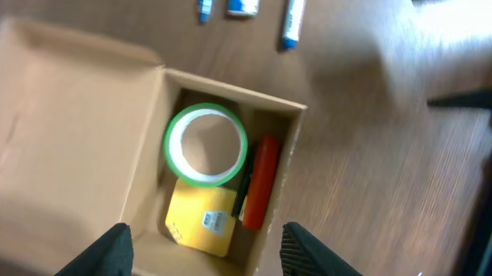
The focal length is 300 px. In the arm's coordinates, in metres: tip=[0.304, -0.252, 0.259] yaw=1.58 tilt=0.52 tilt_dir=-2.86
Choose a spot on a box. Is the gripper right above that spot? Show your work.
Box: at (65, 174)
Where the gripper would land: (242, 172)
Offset right in the image: about -0.165 m
Offset up in the image: about 0.002 m
Image right, in the arm's axes = (cos(yaw), sin(yaw)) = (cos(1.58), sin(1.58)) = (-0.009, 1.000)
Image up, in the arm's axes = (-sin(yaw), cos(yaw)) = (-1.000, -0.009)
Move = offset right * image right + offset up * image up = -0.165 * (-0.009, 1.000) + 0.002 * (-1.000, -0.009) = (-0.001, -0.165) m
Target = tip + move = (0.304, -0.252) + (-0.001, -0.165) = (0.303, -0.417) m
Distance to move = sqrt((-0.001)^2 + (-0.165)^2) = 0.165 m
Lined up (within 0.02 m)? 0.165 >= 0.02, so no
